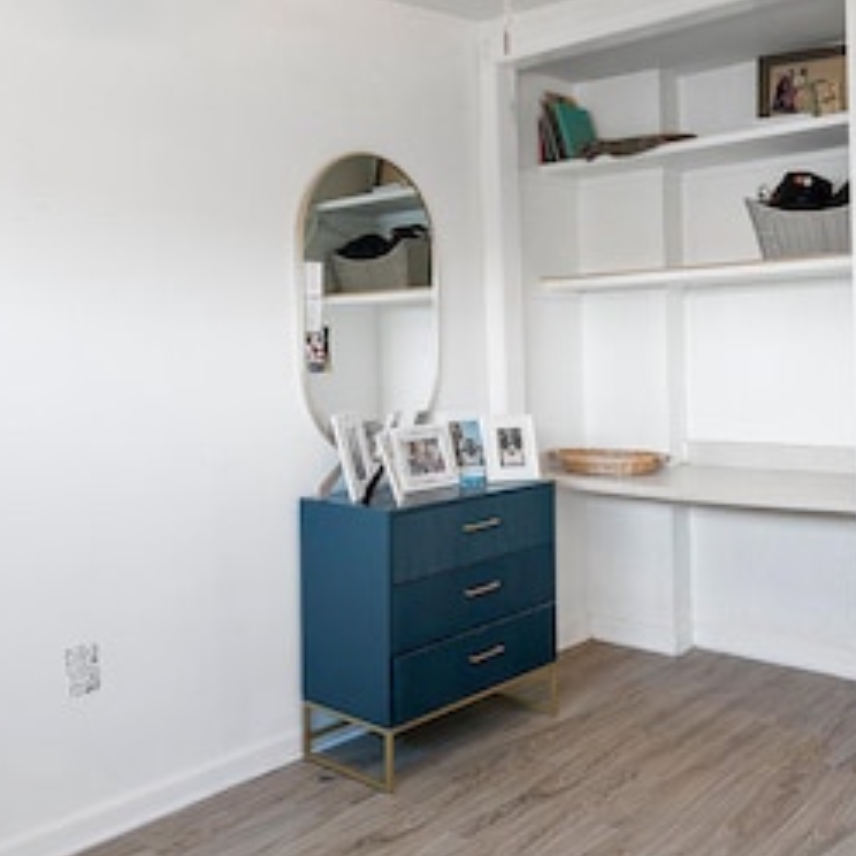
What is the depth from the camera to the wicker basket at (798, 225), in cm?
335.4
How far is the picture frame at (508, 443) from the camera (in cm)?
342.0
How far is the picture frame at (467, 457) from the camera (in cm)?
334.0
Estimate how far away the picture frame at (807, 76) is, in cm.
357.4
